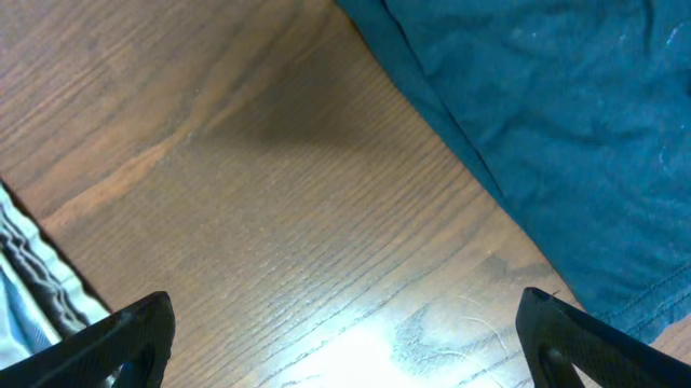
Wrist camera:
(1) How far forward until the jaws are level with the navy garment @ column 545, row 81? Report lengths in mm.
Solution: 168 mm
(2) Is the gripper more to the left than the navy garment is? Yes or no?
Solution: Yes
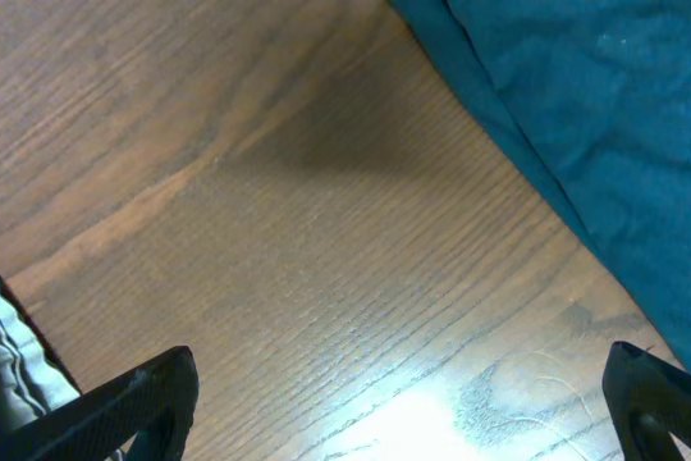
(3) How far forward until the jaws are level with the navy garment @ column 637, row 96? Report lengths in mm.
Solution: 168 mm
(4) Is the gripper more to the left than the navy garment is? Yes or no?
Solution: Yes
